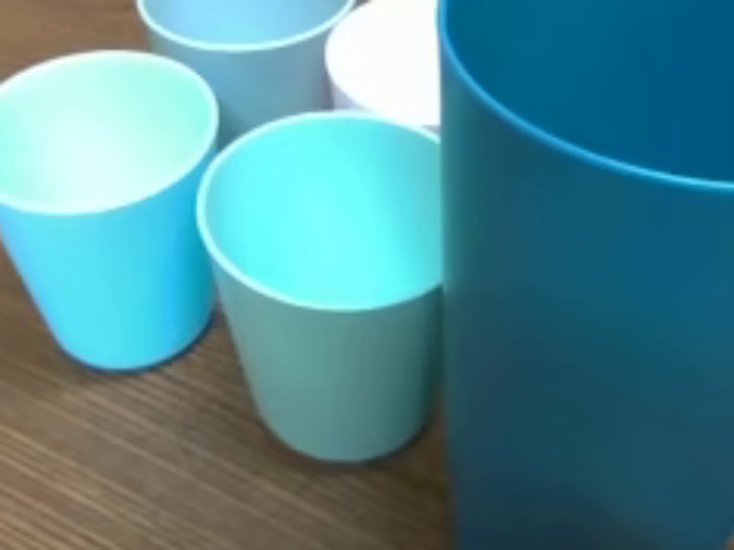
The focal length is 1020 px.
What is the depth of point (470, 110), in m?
0.17
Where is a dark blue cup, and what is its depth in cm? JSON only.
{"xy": [726, 76], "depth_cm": 21.8}
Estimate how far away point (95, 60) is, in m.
0.33
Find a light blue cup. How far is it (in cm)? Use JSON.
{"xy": [89, 139], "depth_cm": 33.7}
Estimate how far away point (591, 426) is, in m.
0.19
